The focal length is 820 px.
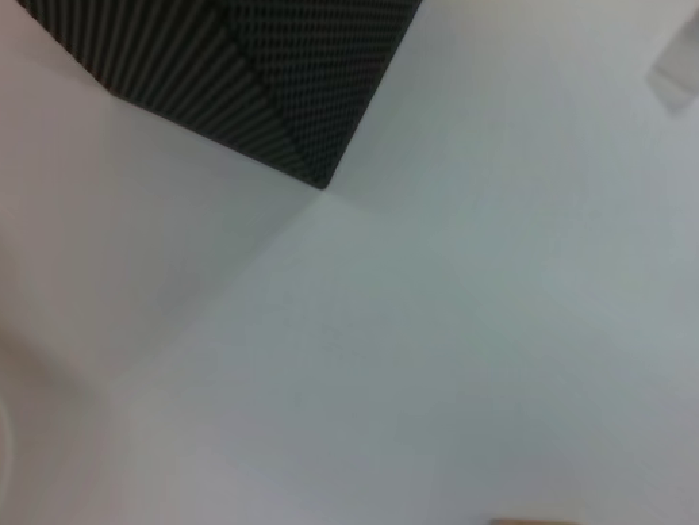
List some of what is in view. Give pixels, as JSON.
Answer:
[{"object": "black mesh pen holder", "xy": [249, 43]}]

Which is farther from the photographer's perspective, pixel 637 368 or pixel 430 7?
pixel 430 7

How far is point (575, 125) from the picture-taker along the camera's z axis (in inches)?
8.58

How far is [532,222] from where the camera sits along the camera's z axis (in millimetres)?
214

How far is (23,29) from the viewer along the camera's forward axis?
246 mm

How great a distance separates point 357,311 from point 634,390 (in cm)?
7.2

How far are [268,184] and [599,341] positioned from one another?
0.096m

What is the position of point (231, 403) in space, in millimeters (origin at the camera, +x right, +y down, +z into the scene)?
(-31, 37, 215)

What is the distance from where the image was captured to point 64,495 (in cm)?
21.5

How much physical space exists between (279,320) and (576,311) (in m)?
0.077

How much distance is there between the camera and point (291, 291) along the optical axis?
8.61 inches

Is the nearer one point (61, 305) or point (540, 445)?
point (540, 445)

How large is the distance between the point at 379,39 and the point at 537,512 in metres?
0.123

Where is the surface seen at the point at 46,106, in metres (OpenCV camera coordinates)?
(-0.087, -0.045, 0.239)

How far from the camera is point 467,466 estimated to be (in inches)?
8.02

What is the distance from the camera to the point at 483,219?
0.216 m

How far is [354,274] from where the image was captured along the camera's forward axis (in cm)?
21.7
